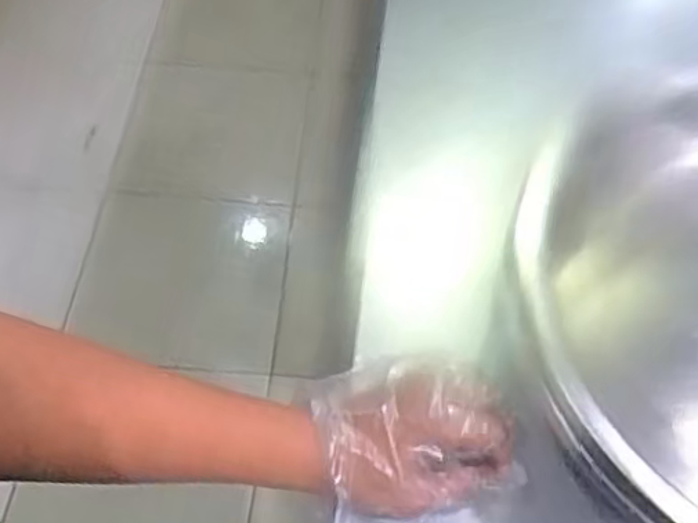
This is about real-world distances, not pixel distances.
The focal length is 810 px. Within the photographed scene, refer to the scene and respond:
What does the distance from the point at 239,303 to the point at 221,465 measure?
1667mm

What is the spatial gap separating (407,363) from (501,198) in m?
0.499

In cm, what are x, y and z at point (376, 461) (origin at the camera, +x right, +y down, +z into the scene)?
(1.6, 11.5, 46.4)

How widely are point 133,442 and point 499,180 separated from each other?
2.009 feet

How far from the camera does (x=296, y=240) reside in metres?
1.943

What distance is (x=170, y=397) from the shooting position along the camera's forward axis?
428mm

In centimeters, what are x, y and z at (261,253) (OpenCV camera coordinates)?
(-21.3, -1.5, 200.7)

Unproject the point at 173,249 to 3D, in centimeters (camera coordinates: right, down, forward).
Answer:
(-44.3, -2.6, 207.9)

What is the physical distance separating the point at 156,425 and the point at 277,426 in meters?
0.073

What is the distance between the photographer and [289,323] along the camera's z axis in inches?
77.74

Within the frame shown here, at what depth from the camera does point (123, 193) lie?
207.0cm

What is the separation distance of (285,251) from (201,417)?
1551 mm

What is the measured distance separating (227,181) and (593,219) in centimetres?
141.2

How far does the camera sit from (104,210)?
2.104 m

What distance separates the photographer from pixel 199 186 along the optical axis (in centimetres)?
198.6

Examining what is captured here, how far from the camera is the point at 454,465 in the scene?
0.474 meters

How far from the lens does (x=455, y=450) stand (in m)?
0.471

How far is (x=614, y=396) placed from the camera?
0.535 meters
